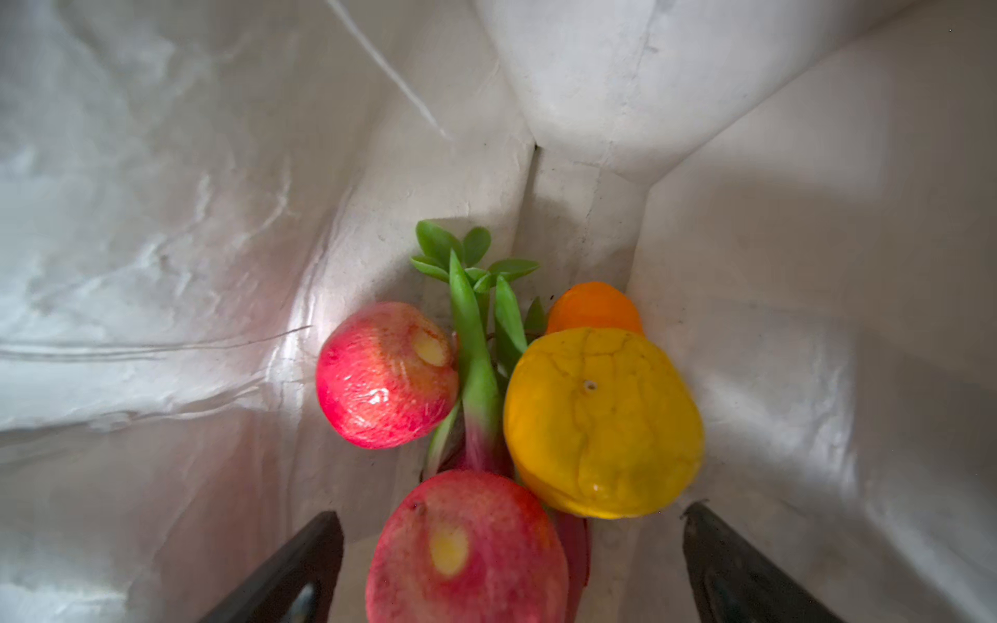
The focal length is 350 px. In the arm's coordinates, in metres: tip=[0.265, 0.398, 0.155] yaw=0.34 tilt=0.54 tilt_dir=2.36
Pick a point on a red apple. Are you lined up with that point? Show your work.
Red apple: pixel (466, 551)
Going straight down, the gripper lands at: (510, 508)
Offset right in the picture ≈ -0.011 m
Offset up in the picture ≈ -0.009 m
Picture right, in the arm's axes = (cos(yaw), sin(yaw)) = (cos(0.34), sin(0.34)) = (0.943, 0.333)
Picture up, in the arm's axes = (-sin(yaw), cos(yaw)) = (-0.333, 0.943)
Move = offset right · picture right + offset up · picture up = -0.011 · (0.943, 0.333) + (-0.009) · (-0.333, 0.943) = (-0.007, -0.012) m
Goal = tip + move = (0.265, 0.398) + (-0.007, -0.012) = (0.258, 0.386) m
Length of the move = √((-0.007)² + (-0.012)²) = 0.014 m
Lined up (within 0.02 m)? 0.014 < 0.02, so yes
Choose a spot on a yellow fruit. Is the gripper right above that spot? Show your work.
Yellow fruit: pixel (601, 421)
Going straight down, the gripper lands at: (510, 508)
Offset right in the picture ≈ 0.026 m
Offset up in the picture ≈ 0.026 m
Picture right, in the arm's axes = (cos(yaw), sin(yaw)) = (cos(0.34), sin(0.34)) = (0.943, 0.333)
Picture up, in the arm's axes = (-sin(yaw), cos(yaw)) = (-0.333, 0.943)
Move = offset right · picture right + offset up · picture up = 0.026 · (0.943, 0.333) + 0.026 · (-0.333, 0.943) = (0.016, 0.033) m
Goal = tip + move = (0.265, 0.398) + (0.016, 0.033) = (0.281, 0.431) m
Length of the move = √(0.016² + 0.033²) = 0.037 m
Lined up (within 0.02 m)? 0.037 ≥ 0.02, so no
